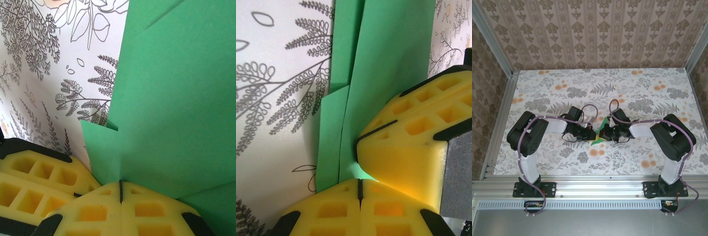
The distance from the surface at x=455, y=48 to the part-folded green paper at x=389, y=68 is 5.1 inches.
The distance from the surface at x=410, y=131 to the surface at x=332, y=215 is 1.8 inches.
The distance from the surface at x=376, y=162 to the surface at x=377, y=128 is 0.6 inches.
The distance from the surface at x=304, y=174 to the surface at x=419, y=172 is 1.6 inches.
When the part-folded green paper at x=389, y=68 and the surface at x=304, y=174 are compared by camera distance, the farther is the part-folded green paper at x=389, y=68.
